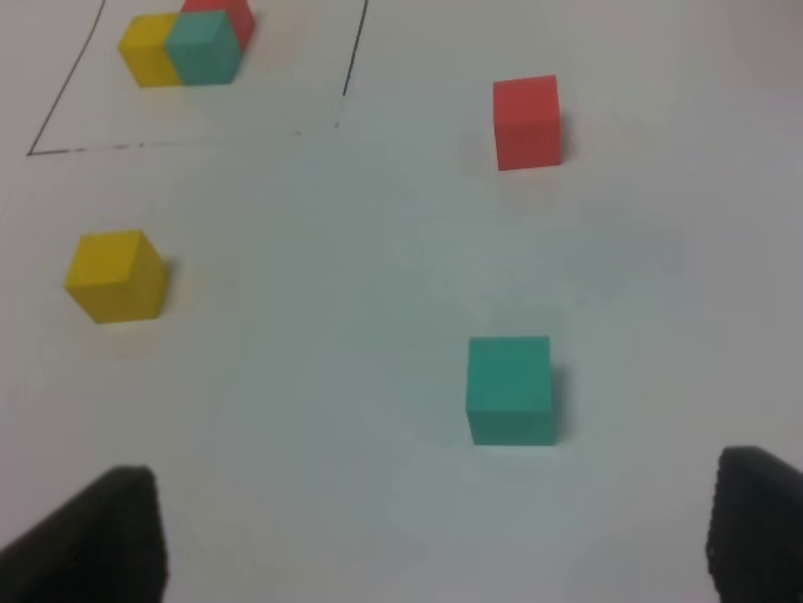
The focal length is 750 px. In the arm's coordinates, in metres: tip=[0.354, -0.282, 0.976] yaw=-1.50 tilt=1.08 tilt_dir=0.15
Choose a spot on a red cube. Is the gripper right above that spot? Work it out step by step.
Red cube: at (526, 121)
Going straight down, the gripper lands: below the picture
Offset right in the picture: about 0.049 m
Offset up in the picture: about 0.328 m
Picture right, in the arm's axes = (cos(yaw), sin(yaw)) = (cos(-1.50), sin(-1.50)) = (0.071, -0.997)
Picture up, in the arm's axes = (-sin(yaw), cos(yaw)) = (0.997, 0.071)
Move = offset right * picture right + offset up * picture up = 0.049 * (0.071, -0.997) + 0.328 * (0.997, 0.071) = (0.330, -0.026) m
Goal = tip + move = (0.354, -0.282) + (0.330, -0.026) = (0.684, -0.308) m
Distance to move = sqrt(0.330^2 + (-0.026)^2) = 0.331 m
Lined up (within 0.02 m)? 0.331 >= 0.02, so no
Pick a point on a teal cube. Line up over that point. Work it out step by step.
Teal cube: at (510, 391)
Going straight down, the gripper lands: below the picture
Offset right in the picture: about 0.020 m
Offset up in the picture: about 0.144 m
Picture right, in the arm's axes = (cos(yaw), sin(yaw)) = (cos(-1.50), sin(-1.50)) = (0.071, -0.997)
Picture up, in the arm's axes = (-sin(yaw), cos(yaw)) = (0.997, 0.071)
Move = offset right * picture right + offset up * picture up = 0.020 * (0.071, -0.997) + 0.144 * (0.997, 0.071) = (0.145, -0.010) m
Goal = tip + move = (0.354, -0.282) + (0.145, -0.010) = (0.499, -0.292) m
Distance to move = sqrt(0.145^2 + (-0.010)^2) = 0.145 m
Lined up already (within 0.02 m)? 0.145 >= 0.02, so no
